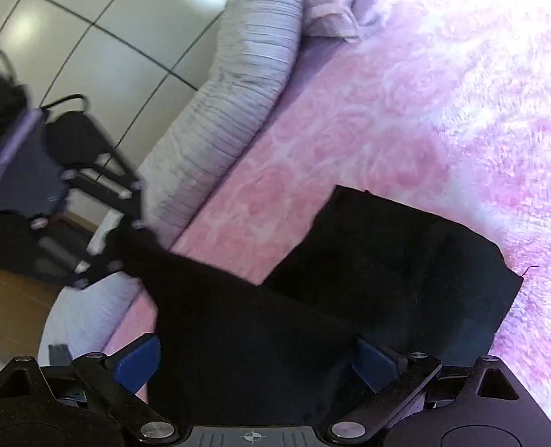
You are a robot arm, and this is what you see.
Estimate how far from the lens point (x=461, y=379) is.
Approximately 2.9 inches
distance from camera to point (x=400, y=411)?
Approximately 2.4 inches
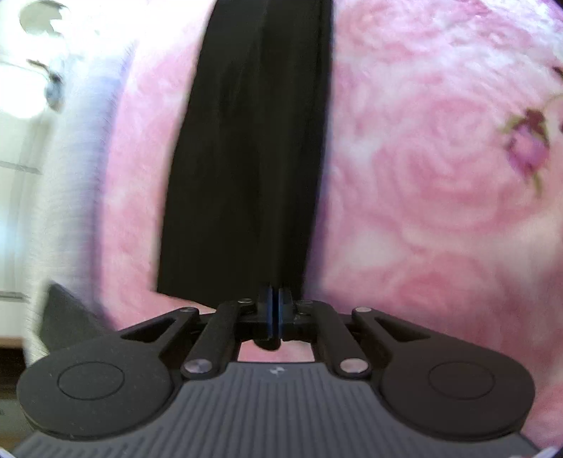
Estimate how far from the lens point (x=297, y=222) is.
Approximately 7.2 inches
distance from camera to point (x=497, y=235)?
Approximately 4.6 inches
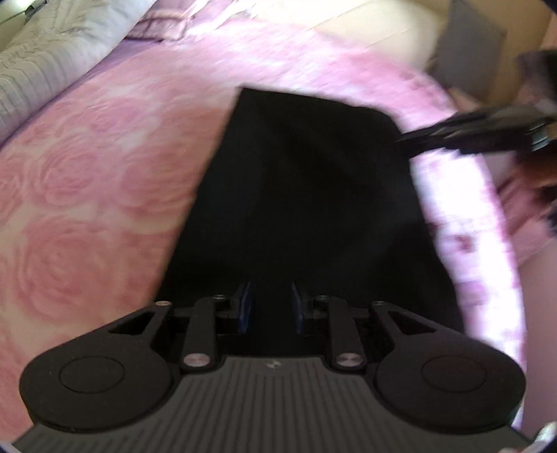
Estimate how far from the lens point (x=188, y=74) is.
Approximately 15.1 inches
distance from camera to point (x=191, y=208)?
Approximately 9.0 inches
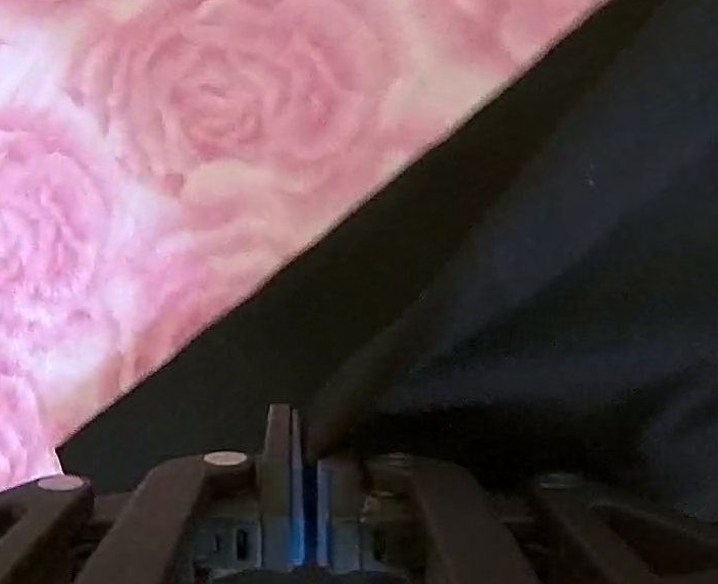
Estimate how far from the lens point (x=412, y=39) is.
Approximately 10.6 inches
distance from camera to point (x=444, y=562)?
Approximately 3.1 inches
